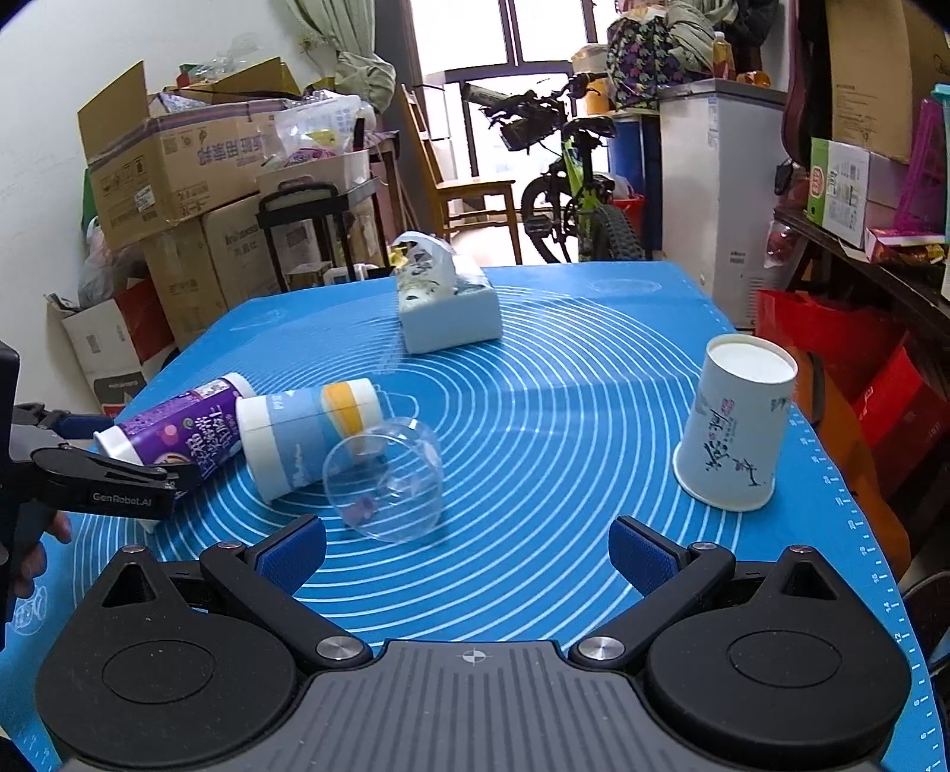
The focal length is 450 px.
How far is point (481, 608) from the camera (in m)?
0.194
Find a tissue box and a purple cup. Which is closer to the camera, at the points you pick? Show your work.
Tissue box: at (446, 303), depth: about 38.1 cm
Purple cup: at (177, 428), depth: about 25.2 cm
Depths: 25.2 < 38.1
Answer: purple cup
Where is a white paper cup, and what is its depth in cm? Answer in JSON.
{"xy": [737, 428], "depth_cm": 19.5}
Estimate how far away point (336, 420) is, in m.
0.253
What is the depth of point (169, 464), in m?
0.241
